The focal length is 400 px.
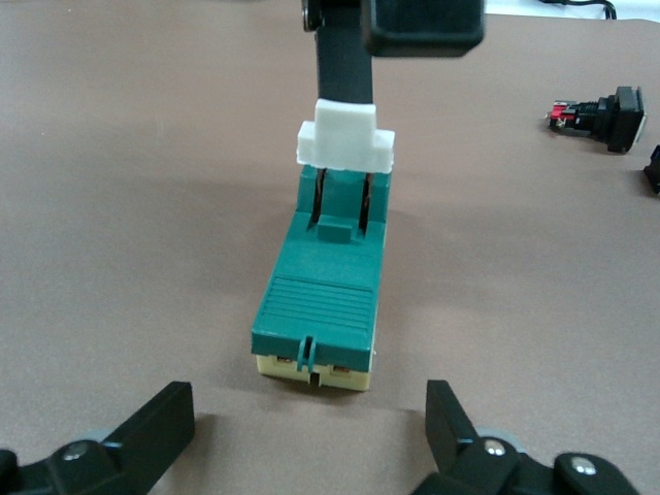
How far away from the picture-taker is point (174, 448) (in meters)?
0.14

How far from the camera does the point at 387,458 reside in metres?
0.14

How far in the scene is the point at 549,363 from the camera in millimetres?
167

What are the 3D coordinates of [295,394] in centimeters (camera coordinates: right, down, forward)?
(-1.4, 5.5, 15.3)

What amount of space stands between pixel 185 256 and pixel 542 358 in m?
0.17

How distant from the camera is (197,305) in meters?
0.18

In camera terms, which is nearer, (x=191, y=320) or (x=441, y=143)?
(x=191, y=320)

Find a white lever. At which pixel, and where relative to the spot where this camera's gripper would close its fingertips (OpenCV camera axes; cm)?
[345, 136], offset (1.6, -11.1, 0.4)

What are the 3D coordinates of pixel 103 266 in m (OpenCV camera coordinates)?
(-0.115, 0.007, 0.199)

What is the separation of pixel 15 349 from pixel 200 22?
507mm

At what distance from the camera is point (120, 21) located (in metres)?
0.52

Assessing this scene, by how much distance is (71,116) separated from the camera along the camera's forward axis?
318 millimetres

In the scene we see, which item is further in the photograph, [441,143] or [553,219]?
[441,143]

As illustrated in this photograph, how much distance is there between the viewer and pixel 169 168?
26.6cm

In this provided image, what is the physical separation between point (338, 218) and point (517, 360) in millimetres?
98

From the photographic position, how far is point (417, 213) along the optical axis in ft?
0.78

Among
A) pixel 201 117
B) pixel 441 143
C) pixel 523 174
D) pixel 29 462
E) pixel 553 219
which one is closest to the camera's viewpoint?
pixel 29 462

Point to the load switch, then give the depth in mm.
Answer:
[328, 284], 155 mm

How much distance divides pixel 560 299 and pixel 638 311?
36 millimetres
